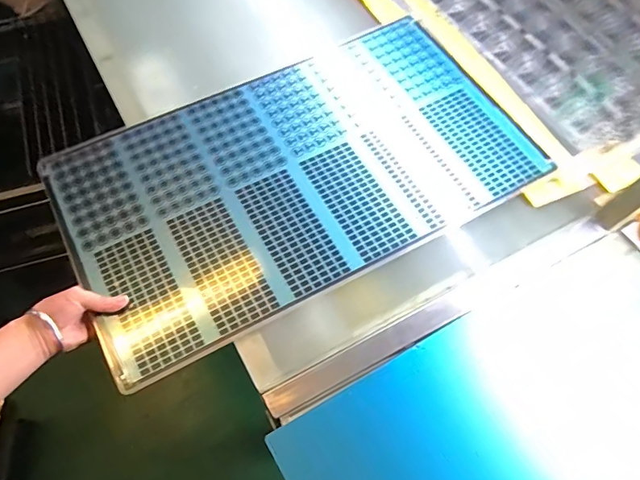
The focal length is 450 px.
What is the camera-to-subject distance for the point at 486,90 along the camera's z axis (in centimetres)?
71.7

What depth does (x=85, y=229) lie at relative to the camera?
0.57m

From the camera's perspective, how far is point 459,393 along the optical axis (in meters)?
0.75

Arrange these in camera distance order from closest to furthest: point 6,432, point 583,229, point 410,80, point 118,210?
1. point 118,210
2. point 583,229
3. point 410,80
4. point 6,432

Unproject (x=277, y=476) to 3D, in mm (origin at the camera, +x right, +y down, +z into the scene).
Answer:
(-117, 632, 1178)

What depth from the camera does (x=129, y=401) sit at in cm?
120.7

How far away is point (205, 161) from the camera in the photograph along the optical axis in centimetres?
62.2

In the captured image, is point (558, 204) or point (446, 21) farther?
point (446, 21)

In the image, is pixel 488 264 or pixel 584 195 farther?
pixel 584 195

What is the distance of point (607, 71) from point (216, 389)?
3.712ft

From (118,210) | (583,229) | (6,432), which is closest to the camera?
(118,210)

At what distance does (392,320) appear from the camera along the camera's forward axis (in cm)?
54.8

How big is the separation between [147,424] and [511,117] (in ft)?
3.77

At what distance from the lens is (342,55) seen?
0.74 meters

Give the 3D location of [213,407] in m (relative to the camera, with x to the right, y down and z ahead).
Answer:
(-0.310, 0.481, 1.256)

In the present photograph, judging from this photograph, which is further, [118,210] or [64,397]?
[64,397]

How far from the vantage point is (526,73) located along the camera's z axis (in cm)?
73.1

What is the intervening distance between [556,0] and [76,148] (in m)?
0.81

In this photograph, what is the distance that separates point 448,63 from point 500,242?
30.8 cm

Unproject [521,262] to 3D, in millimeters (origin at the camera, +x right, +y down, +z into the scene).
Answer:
(250, 30, 600)

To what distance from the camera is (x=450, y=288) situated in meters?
0.56

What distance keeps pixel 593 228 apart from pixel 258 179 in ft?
1.48

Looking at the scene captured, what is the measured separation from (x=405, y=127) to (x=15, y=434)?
1164 mm
